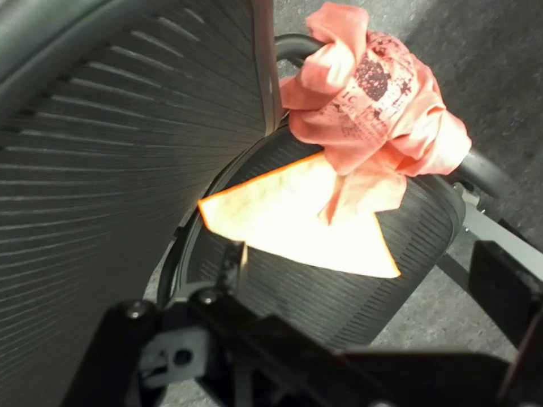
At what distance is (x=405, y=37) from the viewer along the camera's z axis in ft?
3.309

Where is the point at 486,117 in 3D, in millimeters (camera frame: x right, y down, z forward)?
(559, -225, 1078)

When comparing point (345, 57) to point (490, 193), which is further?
point (490, 193)

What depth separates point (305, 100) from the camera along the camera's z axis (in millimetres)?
518

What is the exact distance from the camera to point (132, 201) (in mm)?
325

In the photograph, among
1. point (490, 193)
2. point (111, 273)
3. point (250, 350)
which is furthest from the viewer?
point (490, 193)

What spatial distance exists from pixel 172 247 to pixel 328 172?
34.2 centimetres

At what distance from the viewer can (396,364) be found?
0.302 feet

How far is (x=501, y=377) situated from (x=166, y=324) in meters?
0.080

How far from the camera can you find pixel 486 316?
129.8cm

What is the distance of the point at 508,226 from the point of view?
1.198 meters

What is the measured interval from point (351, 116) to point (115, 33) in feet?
1.023

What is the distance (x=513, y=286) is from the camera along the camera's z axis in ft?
0.425

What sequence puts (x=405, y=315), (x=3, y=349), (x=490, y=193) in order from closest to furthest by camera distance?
(x=3, y=349) → (x=490, y=193) → (x=405, y=315)

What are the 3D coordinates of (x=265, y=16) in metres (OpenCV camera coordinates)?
(-0.004, -0.120, 0.265)

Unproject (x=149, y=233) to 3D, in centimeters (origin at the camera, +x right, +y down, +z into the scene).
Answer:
(-12.6, 3.1, 43.0)

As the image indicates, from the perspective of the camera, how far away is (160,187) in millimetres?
354

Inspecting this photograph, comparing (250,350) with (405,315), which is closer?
(250,350)

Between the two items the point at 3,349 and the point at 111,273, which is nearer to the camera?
the point at 3,349

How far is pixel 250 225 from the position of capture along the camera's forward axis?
2.393ft

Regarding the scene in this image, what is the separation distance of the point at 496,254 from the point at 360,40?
353mm

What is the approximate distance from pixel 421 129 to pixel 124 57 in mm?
332

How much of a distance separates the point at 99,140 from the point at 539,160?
121.8 cm
